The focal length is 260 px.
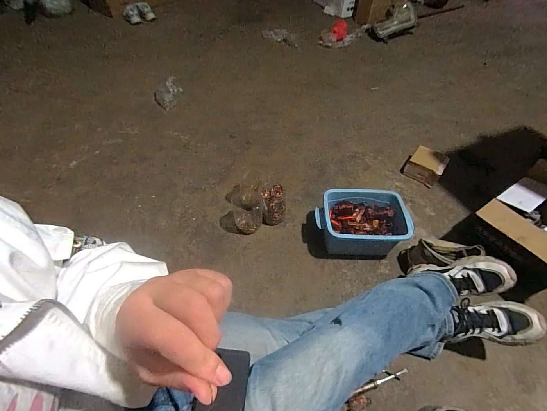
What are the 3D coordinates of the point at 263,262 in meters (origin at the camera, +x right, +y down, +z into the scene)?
(-0.034, 0.200, 0.937)

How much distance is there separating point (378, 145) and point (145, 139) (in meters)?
1.207

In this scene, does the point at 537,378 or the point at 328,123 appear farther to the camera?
the point at 328,123

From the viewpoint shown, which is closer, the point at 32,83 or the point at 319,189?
the point at 319,189

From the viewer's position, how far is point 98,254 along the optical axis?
1.101 ft

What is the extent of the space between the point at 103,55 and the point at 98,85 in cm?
37.6

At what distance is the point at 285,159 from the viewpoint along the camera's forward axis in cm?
122.0

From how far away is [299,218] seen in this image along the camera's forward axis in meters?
1.031

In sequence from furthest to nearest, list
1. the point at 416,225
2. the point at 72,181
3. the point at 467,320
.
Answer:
1. the point at 72,181
2. the point at 416,225
3. the point at 467,320

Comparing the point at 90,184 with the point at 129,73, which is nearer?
the point at 90,184

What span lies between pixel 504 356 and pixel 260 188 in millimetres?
866

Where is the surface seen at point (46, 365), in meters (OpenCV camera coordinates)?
(-0.174, 0.122, 0.203)

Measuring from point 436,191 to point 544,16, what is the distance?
4.405 feet

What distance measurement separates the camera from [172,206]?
1122 mm

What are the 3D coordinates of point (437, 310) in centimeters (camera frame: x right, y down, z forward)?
(39.2, 25.1, 63.3)

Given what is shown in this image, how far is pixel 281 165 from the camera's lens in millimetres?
1191

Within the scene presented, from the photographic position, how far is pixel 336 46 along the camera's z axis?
1852 mm

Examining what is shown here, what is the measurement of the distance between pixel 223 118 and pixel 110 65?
123.9cm

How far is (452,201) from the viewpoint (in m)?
1.000

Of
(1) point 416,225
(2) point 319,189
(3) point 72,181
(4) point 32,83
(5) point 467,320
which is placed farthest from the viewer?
(4) point 32,83

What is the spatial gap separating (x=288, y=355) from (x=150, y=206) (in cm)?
88.9

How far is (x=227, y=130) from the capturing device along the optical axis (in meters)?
1.408

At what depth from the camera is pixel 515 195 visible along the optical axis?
755 millimetres
